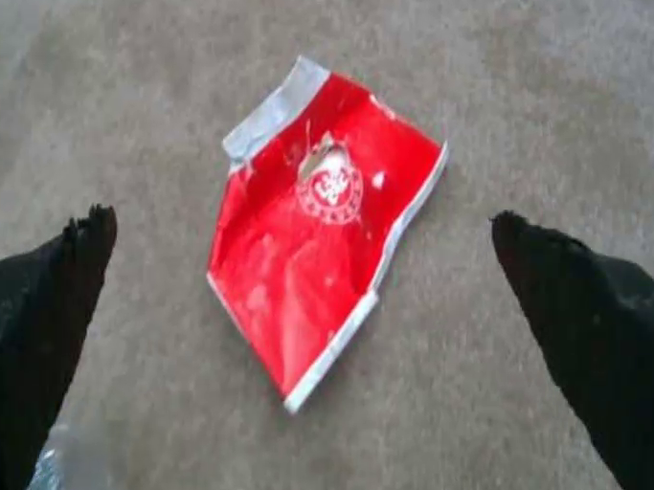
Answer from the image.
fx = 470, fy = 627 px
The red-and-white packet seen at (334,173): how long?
Roughly 145 mm
